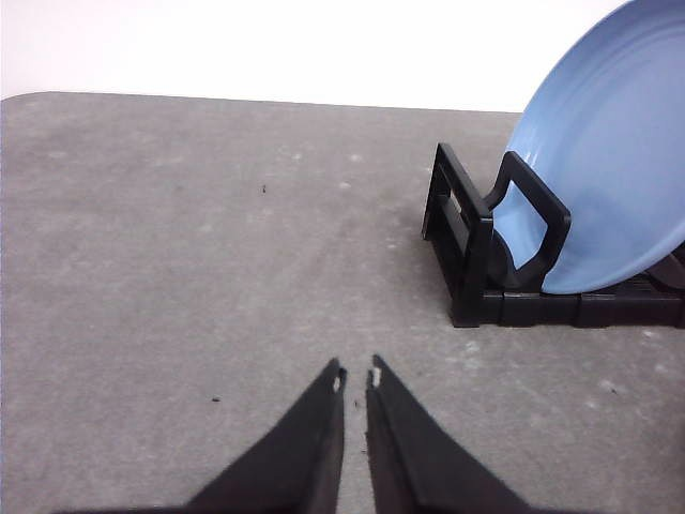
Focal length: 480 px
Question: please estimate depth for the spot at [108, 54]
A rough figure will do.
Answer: 65cm.

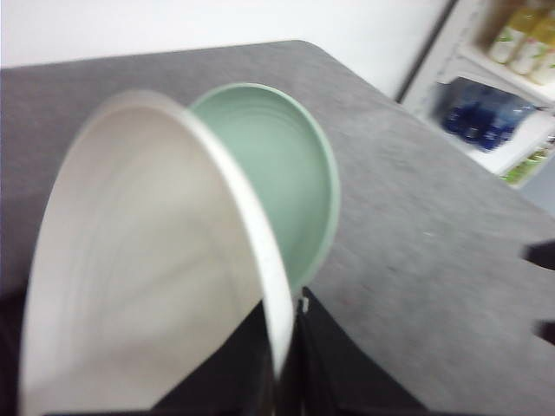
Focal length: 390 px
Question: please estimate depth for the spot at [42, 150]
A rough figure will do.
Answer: 46cm.

